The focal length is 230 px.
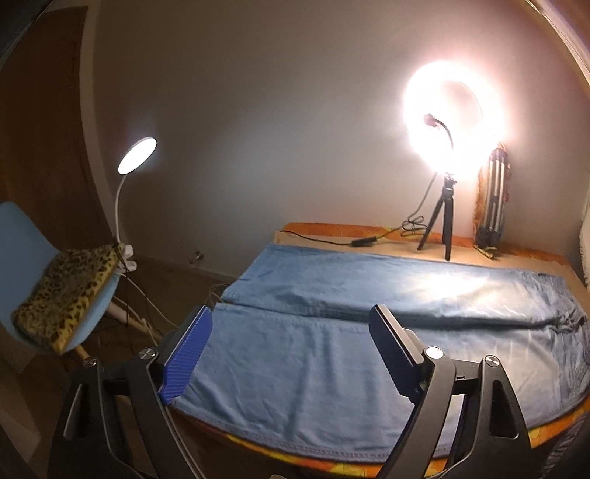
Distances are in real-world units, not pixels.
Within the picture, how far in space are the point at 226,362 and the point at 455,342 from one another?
386 mm

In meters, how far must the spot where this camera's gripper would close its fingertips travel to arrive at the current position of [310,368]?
0.230

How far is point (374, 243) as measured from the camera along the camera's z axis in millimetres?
590

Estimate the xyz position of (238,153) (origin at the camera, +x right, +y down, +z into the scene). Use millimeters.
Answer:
(-184, -310, 718)

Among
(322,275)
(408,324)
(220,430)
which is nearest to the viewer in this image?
(220,430)

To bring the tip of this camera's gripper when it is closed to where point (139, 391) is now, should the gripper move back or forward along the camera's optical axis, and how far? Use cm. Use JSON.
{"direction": "back", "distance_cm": 8.2}

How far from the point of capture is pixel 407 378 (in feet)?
0.213

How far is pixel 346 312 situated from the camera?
37.9cm

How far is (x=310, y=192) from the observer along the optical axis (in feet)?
2.319

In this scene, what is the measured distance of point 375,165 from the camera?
1.933ft

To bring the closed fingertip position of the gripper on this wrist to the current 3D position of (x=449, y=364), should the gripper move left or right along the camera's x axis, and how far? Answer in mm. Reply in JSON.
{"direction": "right", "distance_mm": 56}

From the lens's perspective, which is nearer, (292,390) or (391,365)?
(391,365)

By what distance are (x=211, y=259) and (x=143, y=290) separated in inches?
18.56

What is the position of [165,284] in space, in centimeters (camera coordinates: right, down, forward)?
(-68.7, 21.8, 108.2)

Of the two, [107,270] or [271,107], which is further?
[271,107]

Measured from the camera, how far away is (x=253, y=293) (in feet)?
1.494

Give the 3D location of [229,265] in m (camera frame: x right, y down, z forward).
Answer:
(-0.289, 0.099, 1.020)

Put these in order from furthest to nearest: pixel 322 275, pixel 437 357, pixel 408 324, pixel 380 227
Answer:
pixel 380 227, pixel 322 275, pixel 408 324, pixel 437 357

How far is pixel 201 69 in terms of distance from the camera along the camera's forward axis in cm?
58.5

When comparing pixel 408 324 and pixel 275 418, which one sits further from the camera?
pixel 408 324

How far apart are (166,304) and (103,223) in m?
0.928

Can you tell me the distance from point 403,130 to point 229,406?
0.715 m

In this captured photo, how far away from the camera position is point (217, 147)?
732 mm

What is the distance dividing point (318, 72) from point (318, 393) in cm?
73.1

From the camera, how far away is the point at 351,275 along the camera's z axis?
0.478 metres

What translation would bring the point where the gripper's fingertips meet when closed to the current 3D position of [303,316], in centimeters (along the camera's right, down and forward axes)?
(2.0, 9.5, 26.4)

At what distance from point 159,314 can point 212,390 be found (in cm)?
80.8
